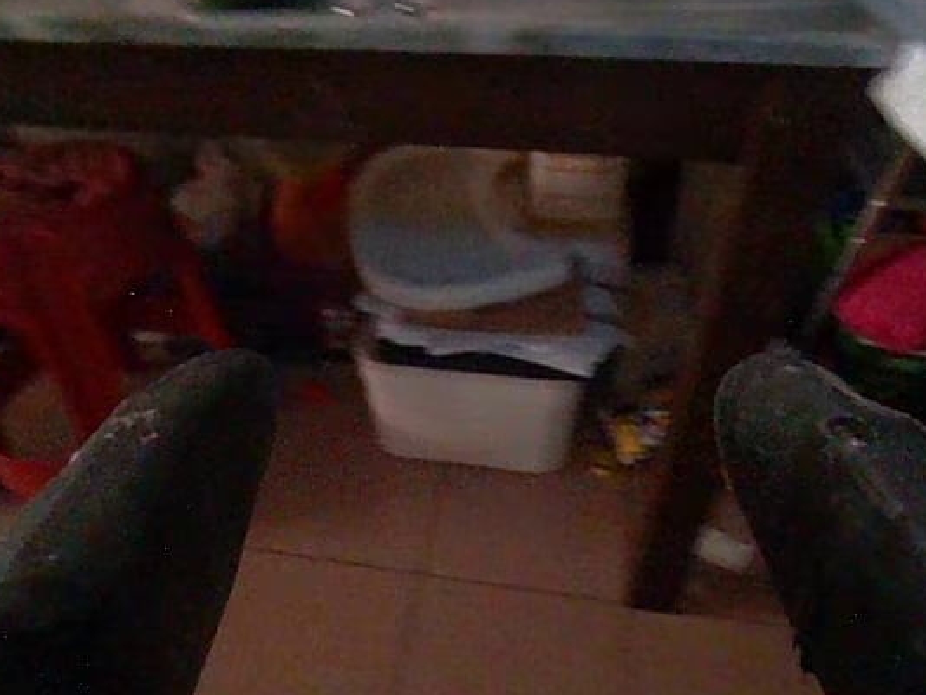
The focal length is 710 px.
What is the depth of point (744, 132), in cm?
47.4
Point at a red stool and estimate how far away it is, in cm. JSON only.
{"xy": [37, 281], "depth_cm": 82.6}
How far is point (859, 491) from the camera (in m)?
0.07
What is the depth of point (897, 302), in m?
0.91
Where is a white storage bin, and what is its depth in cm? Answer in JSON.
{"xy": [477, 392], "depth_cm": 95.3}
